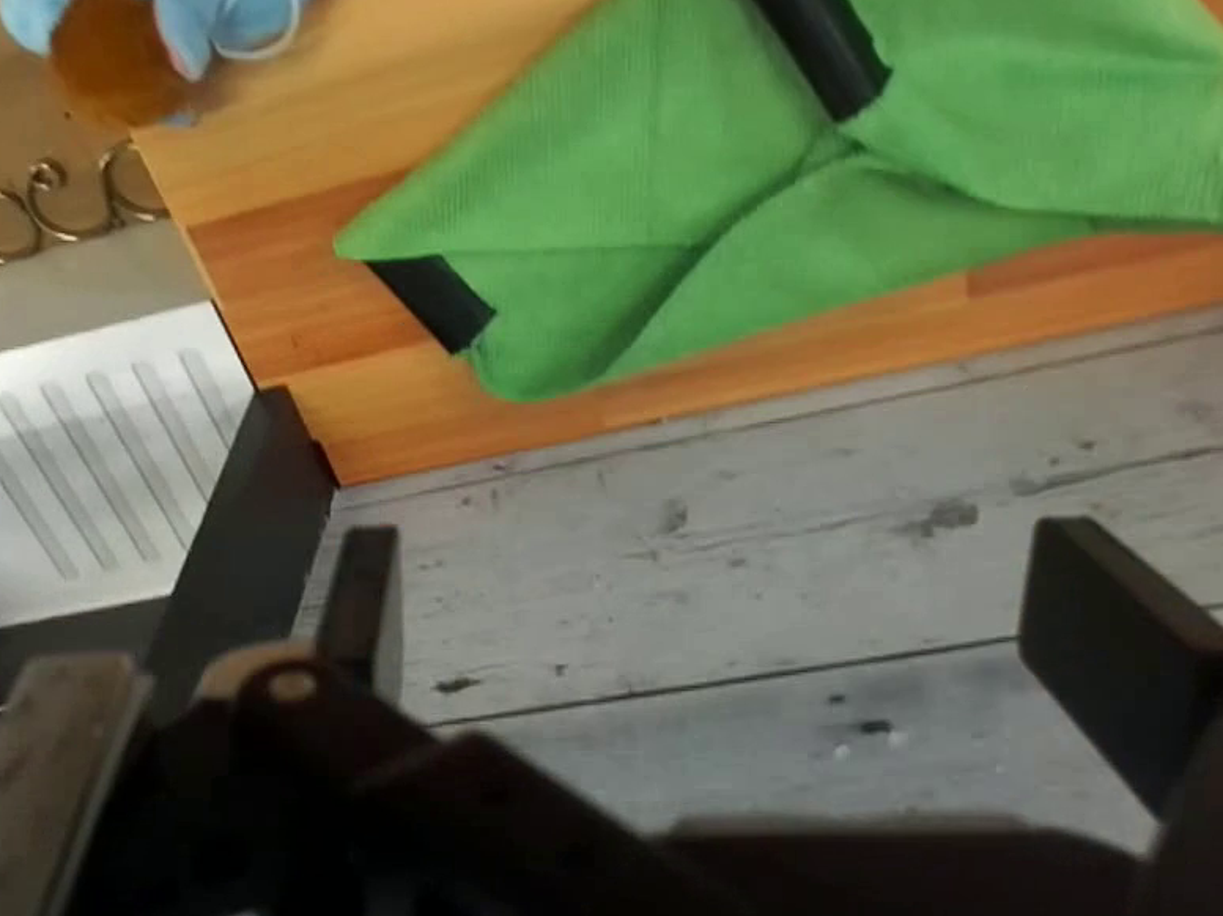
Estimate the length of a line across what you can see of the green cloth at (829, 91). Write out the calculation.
Real span: about 21.5 cm
Endpoints: (415, 173), (1210, 17)
Apparent span = sqrt((1210 - 415)^2 + (173 - 17)^2) = 810 px
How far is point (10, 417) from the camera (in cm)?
43.2
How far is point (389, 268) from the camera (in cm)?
37.8
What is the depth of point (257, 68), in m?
0.350
